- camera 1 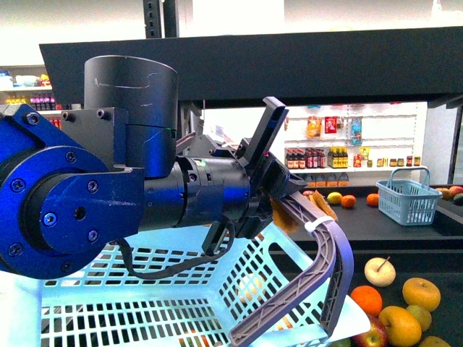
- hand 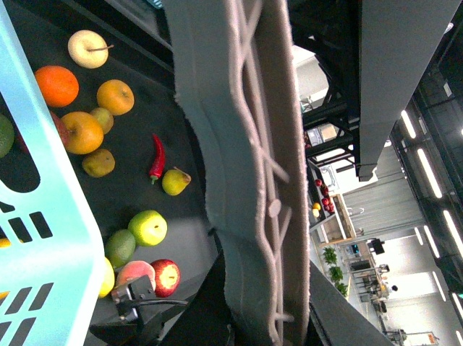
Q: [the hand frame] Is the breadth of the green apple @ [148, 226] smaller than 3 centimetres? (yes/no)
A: no
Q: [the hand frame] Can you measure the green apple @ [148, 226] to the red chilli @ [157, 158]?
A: around 24.2 centimetres
